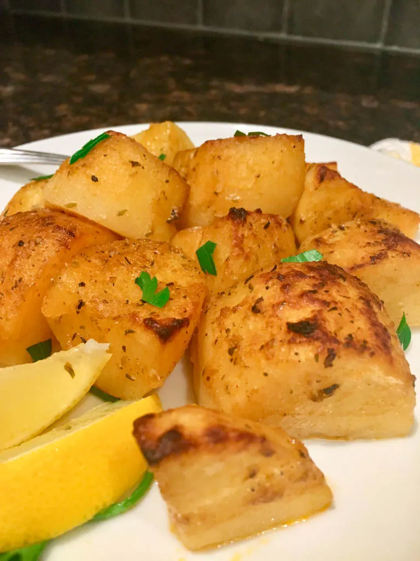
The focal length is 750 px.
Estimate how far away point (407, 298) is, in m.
0.199
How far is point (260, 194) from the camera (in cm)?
22.0
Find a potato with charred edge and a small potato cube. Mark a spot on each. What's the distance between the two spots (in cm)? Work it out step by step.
Potato with charred edge: pixel (304, 355), depth ≈ 16.3 cm
Small potato cube: pixel (228, 474), depth ≈ 15.0 cm
Offset in the image plane ≈ 2.8 cm
Depth offset = 16.3 - 15.0 = 1.3 cm
Distance = √(offset in the image plane² + depth offset²) = √(2.8² + 1.3²) = 3.1 cm
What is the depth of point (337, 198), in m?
0.223
